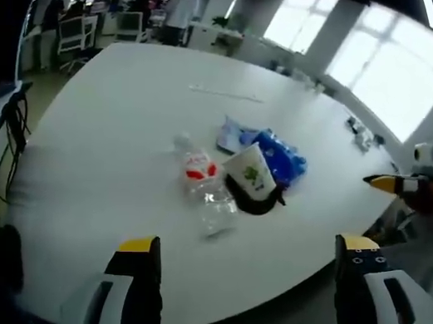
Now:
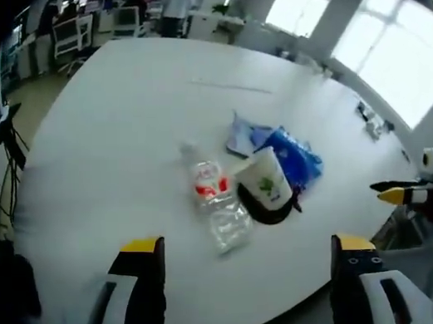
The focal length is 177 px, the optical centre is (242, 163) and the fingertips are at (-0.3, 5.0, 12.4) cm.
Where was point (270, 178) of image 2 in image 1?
[254, 167]
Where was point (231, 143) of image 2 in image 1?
[221, 141]
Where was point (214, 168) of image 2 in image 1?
[203, 157]
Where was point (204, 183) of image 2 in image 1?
[194, 167]
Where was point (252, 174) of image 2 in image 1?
[238, 163]
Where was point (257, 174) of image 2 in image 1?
[242, 164]
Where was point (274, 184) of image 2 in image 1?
[258, 174]
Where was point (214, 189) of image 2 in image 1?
[203, 173]
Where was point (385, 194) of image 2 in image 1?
[375, 182]
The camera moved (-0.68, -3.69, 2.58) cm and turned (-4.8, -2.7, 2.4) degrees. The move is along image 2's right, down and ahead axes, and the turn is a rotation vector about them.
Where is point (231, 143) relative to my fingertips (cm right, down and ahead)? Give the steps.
Same point in image 1: (221, 141)
Lens distortion: small
Corrected for the turn = (221, 141) rotated by (4.8, 2.7, -2.4) degrees = (228, 127)
Disparity in y = 127 - 143 = -16 px
Pixels from centre = 127 - 163 = -36 px
Depth = (focal length * move down - pixels from centre * move ahead) / disparity = (177 * (-3.69) - (-36) * 2.58) / (-16) = (-653.13 - (-92.88)) / (-16) = -560.25 / (-16) = 35.0 cm
Right of the camera = (x - centre x) * depth / focal length = (231 - 242) * 35.0 / 177 = -2.2 cm
Down from the camera = (y - centre y) * depth / focal length = (143 - 163) * 35.0 / 177 = -4.0 cm
Offset = (right, down, depth) - fingertips = (-2.2, -4.0, 35.0) - (-0.3, 5.0, 12.4) = (-1.9, -9.0, 22.6) cm
Between the fingers? no
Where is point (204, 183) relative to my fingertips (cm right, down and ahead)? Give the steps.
Same point in image 1: (194, 167)
Lens distortion: small
Corrected for the turn = (194, 167) rotated by (4.8, 2.7, -2.4) degrees = (203, 154)
Disparity in y = 154 - 183 = -29 px
Pixels from centre = 154 - 163 = -9 px
Depth = (focal length * move down - pixels from centre * move ahead) / disparity = (177 * (-3.69) - (-9) * 2.58) / (-29) = (-653.13 - (-23.22)) / (-29) = -629.91 / (-29) = 21.7 cm
Right of the camera = (x - centre x) * depth / focal length = (204 - 242) * 21.7 / 177 = -4.7 cm
Down from the camera = (y - centre y) * depth / focal length = (183 - 163) * 21.7 / 177 = 2.5 cm
Offset = (right, down, depth) - fingertips = (-4.7, 2.5, 21.7) - (-0.3, 5.0, 12.4) = (-4.4, -2.5, 9.3) cm
Between the fingers? no
